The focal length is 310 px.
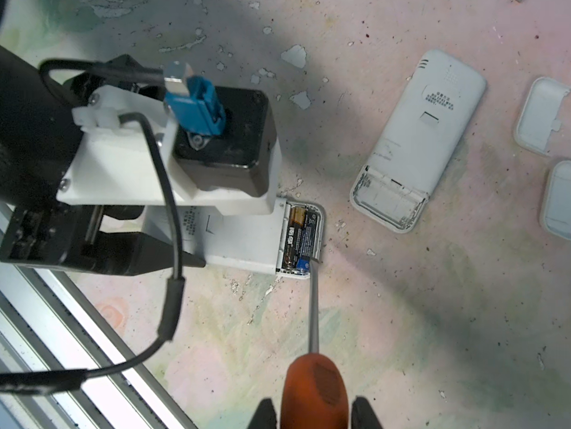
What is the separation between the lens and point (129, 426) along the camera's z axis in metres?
0.24

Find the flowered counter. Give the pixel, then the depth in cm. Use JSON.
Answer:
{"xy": [434, 329], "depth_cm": 23.0}

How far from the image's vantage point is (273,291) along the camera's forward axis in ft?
0.80

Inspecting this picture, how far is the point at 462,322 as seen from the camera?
0.751 feet

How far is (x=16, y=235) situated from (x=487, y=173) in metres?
0.31

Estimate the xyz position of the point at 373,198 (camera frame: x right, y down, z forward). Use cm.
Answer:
(7.1, -1.1, 24.5)

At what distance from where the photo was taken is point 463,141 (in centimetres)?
24.7

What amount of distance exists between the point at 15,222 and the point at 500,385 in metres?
0.32

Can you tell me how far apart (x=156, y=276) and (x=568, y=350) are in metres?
0.33

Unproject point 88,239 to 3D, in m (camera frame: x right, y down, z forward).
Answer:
(-0.087, 0.011, 0.147)

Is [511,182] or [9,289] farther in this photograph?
[9,289]

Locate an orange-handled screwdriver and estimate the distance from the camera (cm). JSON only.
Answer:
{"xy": [311, 377], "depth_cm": 8.3}

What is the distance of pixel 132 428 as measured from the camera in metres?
0.24

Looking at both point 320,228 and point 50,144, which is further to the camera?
point 320,228

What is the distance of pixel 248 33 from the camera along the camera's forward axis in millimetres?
276

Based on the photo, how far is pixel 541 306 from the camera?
0.23 metres

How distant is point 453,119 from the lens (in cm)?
23.5

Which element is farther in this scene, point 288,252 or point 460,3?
point 460,3

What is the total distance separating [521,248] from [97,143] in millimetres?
284
